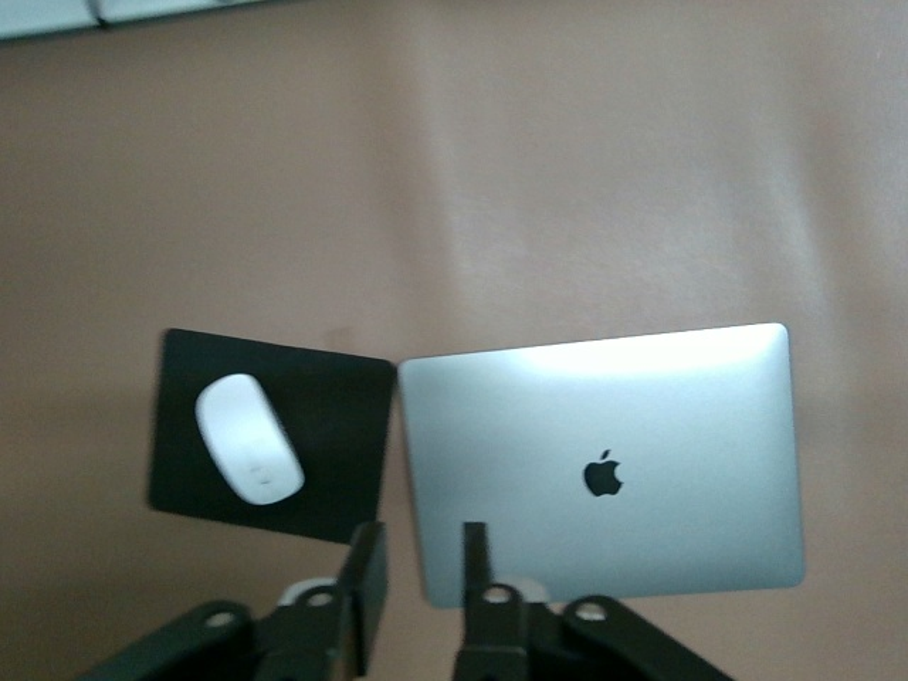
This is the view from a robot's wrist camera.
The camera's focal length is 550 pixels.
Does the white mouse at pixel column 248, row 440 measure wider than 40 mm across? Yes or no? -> yes
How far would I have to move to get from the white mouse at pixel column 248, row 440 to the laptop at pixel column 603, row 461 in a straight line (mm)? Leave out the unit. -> 284
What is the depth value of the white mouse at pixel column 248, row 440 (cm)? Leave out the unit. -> 44.1
